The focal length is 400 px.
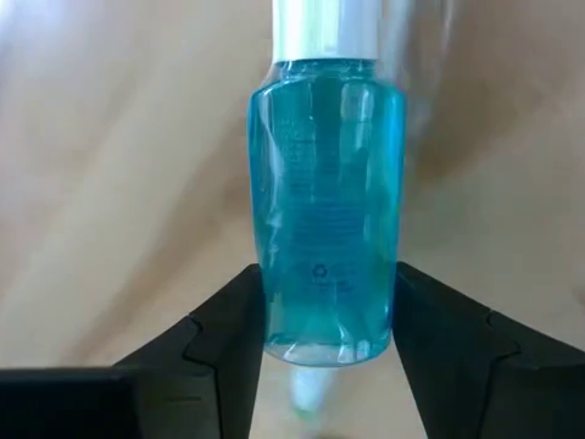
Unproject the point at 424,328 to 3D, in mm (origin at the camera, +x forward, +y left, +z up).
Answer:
(88, -30, -24)

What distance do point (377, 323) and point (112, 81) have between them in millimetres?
120

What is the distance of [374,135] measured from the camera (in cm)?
8.1

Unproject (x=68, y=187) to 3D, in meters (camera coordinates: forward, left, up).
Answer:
(0.168, 0.095, 0.014)

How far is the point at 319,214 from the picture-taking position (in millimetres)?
84

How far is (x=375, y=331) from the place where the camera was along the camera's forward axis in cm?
9.2

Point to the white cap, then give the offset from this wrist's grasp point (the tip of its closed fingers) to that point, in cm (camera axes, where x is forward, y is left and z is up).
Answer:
[323, 28], offset (-3.3, 0.5, 5.5)

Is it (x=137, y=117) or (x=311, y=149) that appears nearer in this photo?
(x=311, y=149)

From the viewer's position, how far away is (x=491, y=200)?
0.107 meters

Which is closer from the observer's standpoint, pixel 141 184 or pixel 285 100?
pixel 285 100

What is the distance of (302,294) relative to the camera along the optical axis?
0.293 ft

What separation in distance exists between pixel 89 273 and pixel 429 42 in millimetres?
171

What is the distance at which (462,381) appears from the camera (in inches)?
2.85

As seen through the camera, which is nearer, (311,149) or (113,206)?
(311,149)

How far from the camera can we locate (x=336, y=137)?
8.0 centimetres

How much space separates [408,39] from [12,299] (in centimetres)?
23.7

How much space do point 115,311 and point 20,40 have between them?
0.120m

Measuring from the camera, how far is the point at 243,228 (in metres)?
0.143
